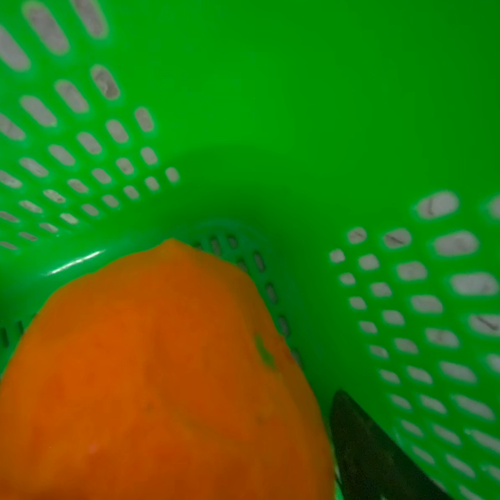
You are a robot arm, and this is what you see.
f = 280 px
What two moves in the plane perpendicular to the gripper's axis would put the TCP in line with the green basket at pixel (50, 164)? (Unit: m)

0.04 m left and 0.07 m up.

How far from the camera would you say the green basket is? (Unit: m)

0.07 m.

